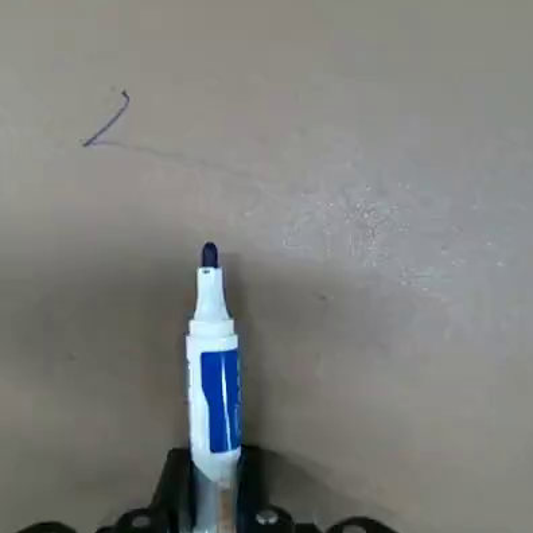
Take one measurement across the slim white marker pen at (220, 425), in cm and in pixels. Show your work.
Physical size: about 1.3 cm
Edge pixels: (190, 427), (240, 425)
Size in pixels = sqrt((240 - 190)^2 + (427 - 425)^2) = 50 px
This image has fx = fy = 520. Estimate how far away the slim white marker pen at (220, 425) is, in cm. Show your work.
Depth = focal length * physical size / size in pixels = 520 * 1.3 / 50 = 13.5 cm
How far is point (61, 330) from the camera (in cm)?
15.8
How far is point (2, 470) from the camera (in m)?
0.16
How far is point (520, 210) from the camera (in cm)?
15.0
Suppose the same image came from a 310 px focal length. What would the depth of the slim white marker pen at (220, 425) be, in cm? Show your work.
Depth = focal length * physical size / size in pixels = 310 * 1.3 / 50 = 8.1 cm
